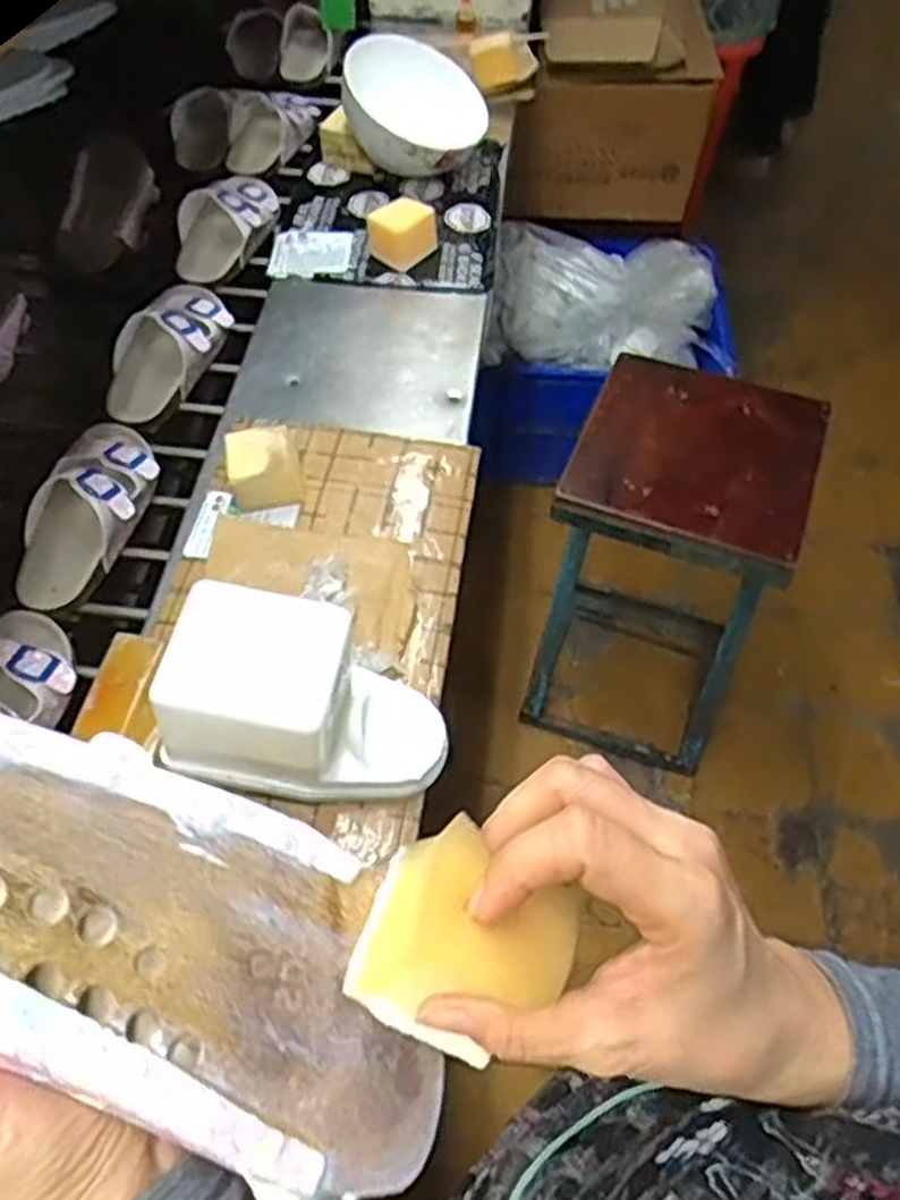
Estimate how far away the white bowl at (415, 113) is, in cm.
103.7
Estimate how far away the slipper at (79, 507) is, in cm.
79.6
